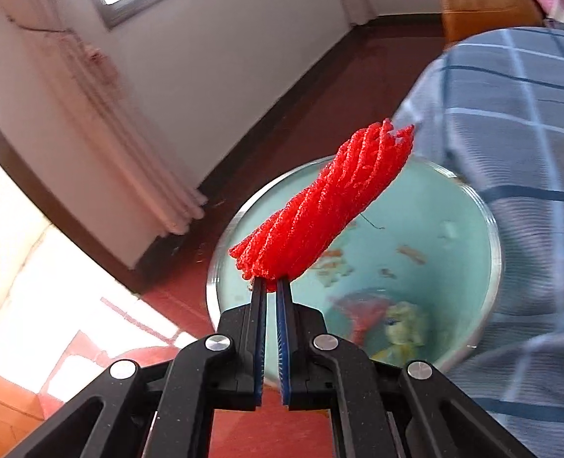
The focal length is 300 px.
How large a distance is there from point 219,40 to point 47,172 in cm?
92.3

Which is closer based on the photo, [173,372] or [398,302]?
[173,372]

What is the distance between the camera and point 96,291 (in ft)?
4.140

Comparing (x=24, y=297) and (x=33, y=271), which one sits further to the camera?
(x=33, y=271)

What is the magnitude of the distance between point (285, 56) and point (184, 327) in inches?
58.71

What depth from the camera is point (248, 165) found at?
4.784 feet

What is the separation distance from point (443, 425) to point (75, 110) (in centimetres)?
99.1

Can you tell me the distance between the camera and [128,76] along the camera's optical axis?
882 mm

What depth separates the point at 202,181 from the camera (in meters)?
1.287

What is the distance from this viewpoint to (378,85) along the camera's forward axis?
1.565 m

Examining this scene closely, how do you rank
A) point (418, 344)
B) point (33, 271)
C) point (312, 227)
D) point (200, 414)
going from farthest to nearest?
1. point (33, 271)
2. point (418, 344)
3. point (312, 227)
4. point (200, 414)

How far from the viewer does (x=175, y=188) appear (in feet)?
3.278

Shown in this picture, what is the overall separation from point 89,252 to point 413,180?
104.4 cm

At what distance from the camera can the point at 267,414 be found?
693mm

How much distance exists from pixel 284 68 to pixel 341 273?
4.967 feet

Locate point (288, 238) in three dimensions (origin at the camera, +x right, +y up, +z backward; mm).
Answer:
(3, -4, -120)

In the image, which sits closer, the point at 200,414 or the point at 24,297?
the point at 200,414

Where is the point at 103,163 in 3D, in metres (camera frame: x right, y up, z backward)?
(-0.591, 0.211, -0.863)

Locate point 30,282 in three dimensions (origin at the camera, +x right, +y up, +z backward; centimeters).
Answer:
(-181.5, -43.1, -162.5)

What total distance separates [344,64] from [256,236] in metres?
2.170

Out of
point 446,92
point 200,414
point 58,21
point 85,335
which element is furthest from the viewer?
point 85,335

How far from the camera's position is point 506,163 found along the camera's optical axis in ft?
0.623

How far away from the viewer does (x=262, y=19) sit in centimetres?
132.7
